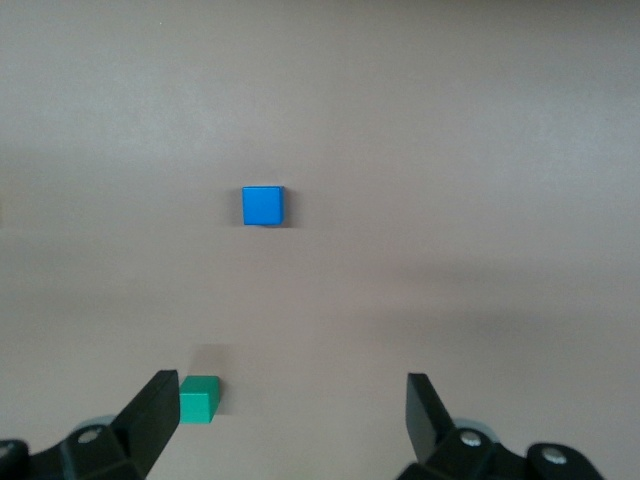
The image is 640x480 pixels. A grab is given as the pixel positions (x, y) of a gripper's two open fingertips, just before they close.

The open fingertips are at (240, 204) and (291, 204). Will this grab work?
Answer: Yes

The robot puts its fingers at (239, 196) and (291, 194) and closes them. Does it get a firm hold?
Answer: Yes

